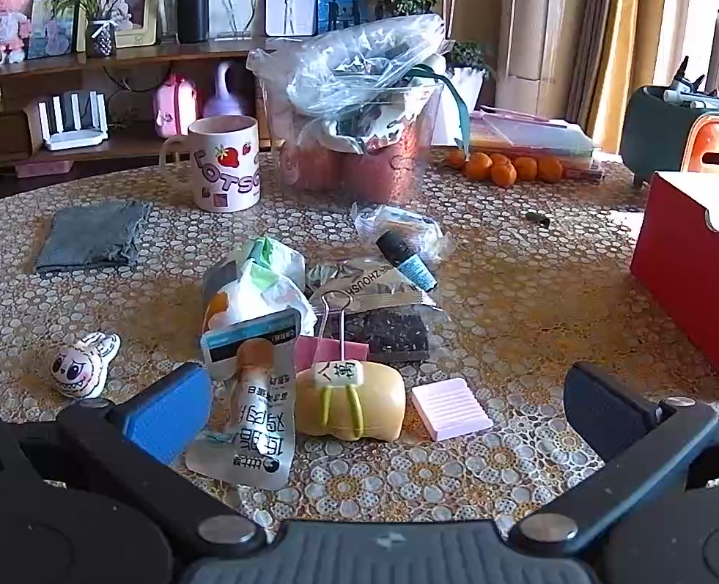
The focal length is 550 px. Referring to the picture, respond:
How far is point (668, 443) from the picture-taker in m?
0.08

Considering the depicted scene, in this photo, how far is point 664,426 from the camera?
0.271ft

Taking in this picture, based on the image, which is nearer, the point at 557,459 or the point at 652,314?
the point at 557,459

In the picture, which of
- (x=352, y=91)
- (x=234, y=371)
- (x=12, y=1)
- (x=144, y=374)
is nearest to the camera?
(x=234, y=371)

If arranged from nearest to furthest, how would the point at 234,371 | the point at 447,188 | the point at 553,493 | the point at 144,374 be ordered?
the point at 553,493
the point at 234,371
the point at 144,374
the point at 447,188

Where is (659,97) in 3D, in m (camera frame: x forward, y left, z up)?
(0.644, -0.415, 0.263)

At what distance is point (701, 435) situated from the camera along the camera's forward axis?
0.252ft

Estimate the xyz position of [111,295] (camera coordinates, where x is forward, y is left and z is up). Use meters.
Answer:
(0.462, 0.225, -0.007)

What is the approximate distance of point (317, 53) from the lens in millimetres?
556

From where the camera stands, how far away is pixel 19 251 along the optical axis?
52.0cm

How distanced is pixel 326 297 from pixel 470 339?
0.386 ft

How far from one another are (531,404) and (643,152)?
48.5 cm

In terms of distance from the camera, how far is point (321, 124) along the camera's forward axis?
0.58 meters

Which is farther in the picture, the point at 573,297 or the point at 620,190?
the point at 620,190

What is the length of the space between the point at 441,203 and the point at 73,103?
5.651ft

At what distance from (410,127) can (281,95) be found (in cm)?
15.4

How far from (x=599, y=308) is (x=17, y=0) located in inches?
88.09

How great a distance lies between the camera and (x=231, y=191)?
1.954ft

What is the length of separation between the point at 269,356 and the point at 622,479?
0.29m

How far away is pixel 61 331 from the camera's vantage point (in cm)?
41.2

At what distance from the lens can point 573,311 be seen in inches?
18.01

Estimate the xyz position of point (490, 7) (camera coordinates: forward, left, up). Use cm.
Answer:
(183.7, -49.2, 106.9)

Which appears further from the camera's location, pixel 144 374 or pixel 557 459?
pixel 144 374
